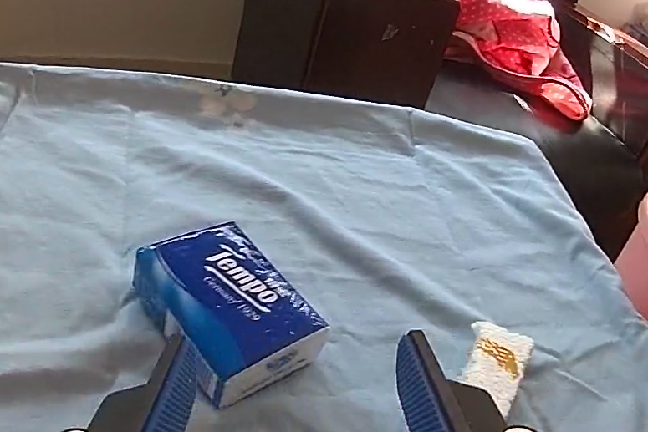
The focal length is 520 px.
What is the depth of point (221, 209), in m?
0.289
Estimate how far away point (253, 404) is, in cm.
20.0
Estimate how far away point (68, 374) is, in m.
0.187
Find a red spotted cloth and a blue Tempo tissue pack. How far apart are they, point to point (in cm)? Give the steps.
Red spotted cloth: at (506, 32), depth ≈ 94.8 cm
Blue Tempo tissue pack: at (209, 284), depth ≈ 20.9 cm
Offset in the image plane ≈ 61.2 cm
Depth offset = 94.8 - 20.9 = 73.9 cm
Distance = sqrt(offset in the image plane^2 + depth offset^2) = sqrt(61.2^2 + 73.9^2) = 96.0 cm
